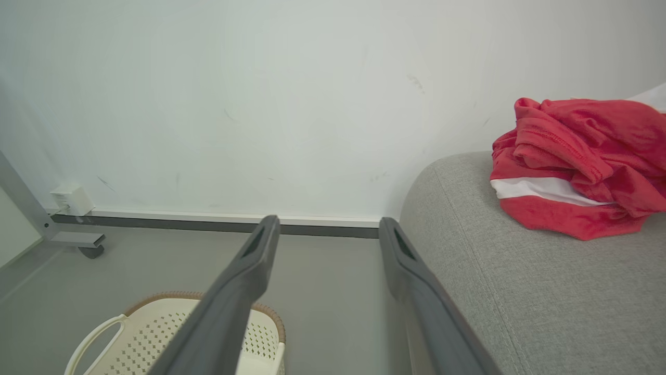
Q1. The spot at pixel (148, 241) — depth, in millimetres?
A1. 795 millimetres, roughly.

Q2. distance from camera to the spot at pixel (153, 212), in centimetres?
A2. Roughly 81 centimetres from the viewpoint.

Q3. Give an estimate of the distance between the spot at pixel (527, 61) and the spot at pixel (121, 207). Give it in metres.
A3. I get 1.16 metres.

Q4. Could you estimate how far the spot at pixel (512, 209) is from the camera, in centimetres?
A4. That's 28 centimetres.

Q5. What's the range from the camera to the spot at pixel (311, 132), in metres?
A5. About 0.60 metres from the camera.

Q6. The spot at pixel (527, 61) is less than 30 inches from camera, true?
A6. yep

